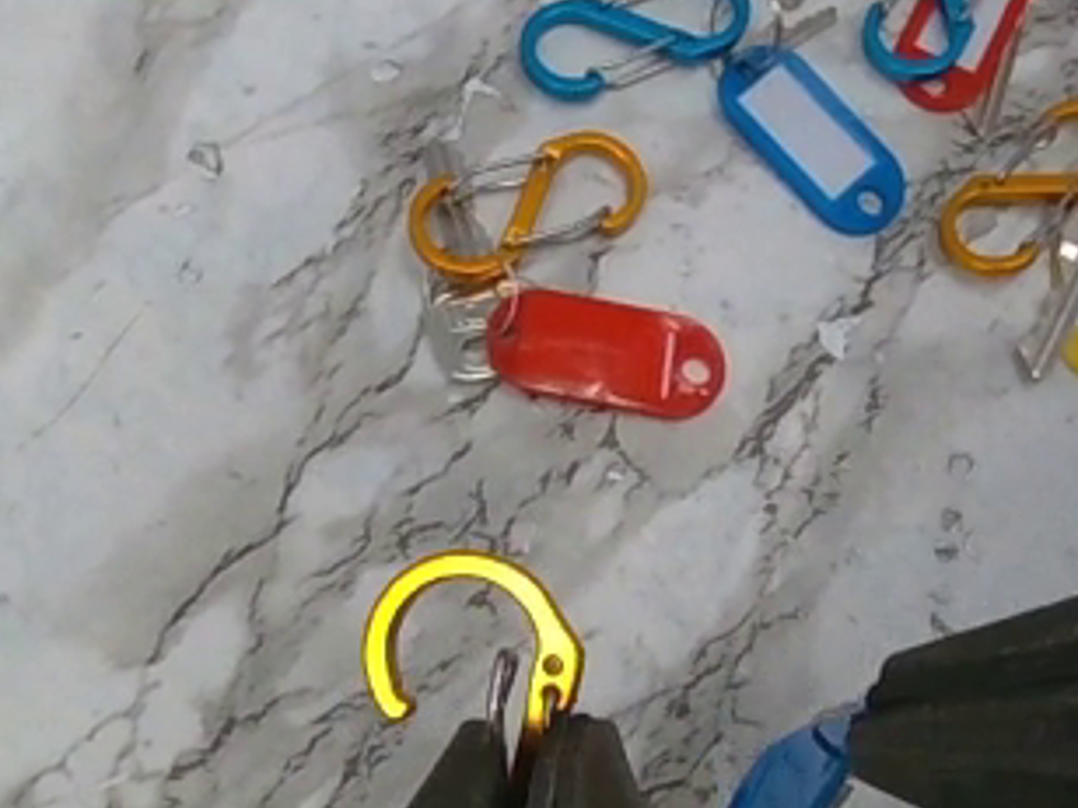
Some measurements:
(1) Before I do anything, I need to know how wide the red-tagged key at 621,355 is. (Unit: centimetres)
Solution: 2.1 centimetres
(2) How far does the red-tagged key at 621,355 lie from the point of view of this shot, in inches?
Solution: 10.8 inches
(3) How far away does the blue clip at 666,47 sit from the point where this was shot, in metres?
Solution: 0.290 metres
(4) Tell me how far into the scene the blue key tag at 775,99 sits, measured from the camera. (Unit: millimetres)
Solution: 292 millimetres
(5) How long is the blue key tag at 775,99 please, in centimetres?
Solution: 4.8 centimetres
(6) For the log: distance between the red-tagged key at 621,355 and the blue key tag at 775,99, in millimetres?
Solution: 68 millimetres
